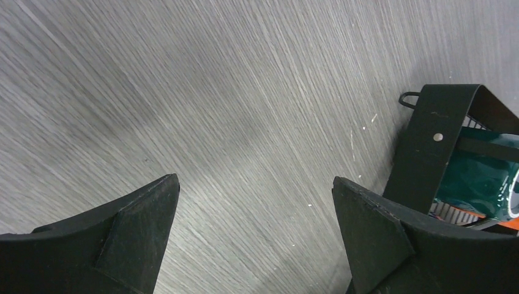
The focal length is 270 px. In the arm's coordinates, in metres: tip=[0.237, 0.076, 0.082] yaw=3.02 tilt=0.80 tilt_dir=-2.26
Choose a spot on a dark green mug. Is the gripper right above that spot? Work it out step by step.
Dark green mug: at (478, 189)
Spot straight below the gripper: (211, 153)
Gap right in the picture ≈ 0.224 m
Gap up in the picture ≈ -0.041 m
Picture right, in the arm's axes = (cos(yaw), sin(yaw)) = (cos(3.02), sin(3.02)) = (-0.993, 0.121)
Picture up, in the arm's axes = (-sin(yaw), cos(yaw)) = (-0.121, -0.993)
Move = gap right · picture right + gap up · picture up = 0.224 · (-0.993, 0.121) + (-0.041) · (-0.121, -0.993) = (-0.217, 0.068) m
New position = tip + move = (0.237, 0.076) + (-0.217, 0.068) = (0.020, 0.144) m
Distance to move = √((-0.217)² + 0.068²) = 0.227 m
Lined up (within 0.02 m)? 0.227 ≥ 0.02, so no
